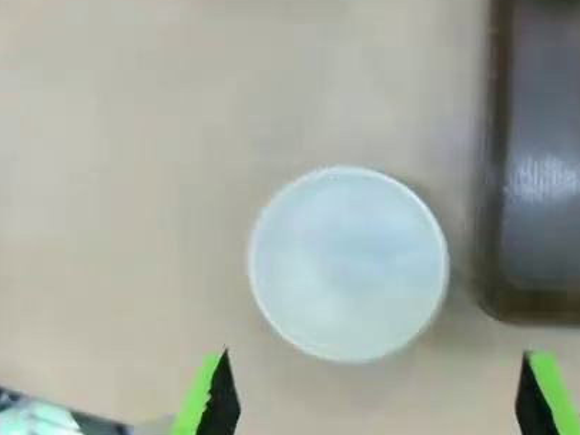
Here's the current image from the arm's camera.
<question>Can you estimate how wide the white bowl near (348, 250) actually is? Use cm.</question>
<answer>The real-world width of the white bowl near (348, 250) is close to 11.5 cm.</answer>
<question>For this image, determine the depth of the white bowl near (348, 250). Use cm.</question>
<answer>Seen from the camera, the white bowl near (348, 250) lies at a depth of 33.5 cm.</answer>
